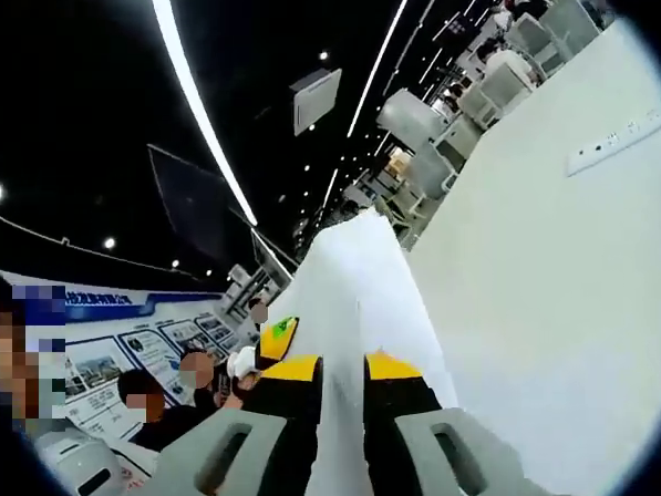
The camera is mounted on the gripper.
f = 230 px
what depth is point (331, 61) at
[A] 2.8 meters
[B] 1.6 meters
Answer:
A
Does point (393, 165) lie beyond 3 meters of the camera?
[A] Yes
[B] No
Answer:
A
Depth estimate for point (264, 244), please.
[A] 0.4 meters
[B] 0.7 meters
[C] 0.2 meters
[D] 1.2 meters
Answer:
B
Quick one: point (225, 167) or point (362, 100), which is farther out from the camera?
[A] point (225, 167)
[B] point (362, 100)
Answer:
B
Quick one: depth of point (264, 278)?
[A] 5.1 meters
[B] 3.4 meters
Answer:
A
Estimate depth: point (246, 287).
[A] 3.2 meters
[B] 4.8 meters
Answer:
B
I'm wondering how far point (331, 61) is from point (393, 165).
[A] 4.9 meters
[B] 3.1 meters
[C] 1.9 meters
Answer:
B
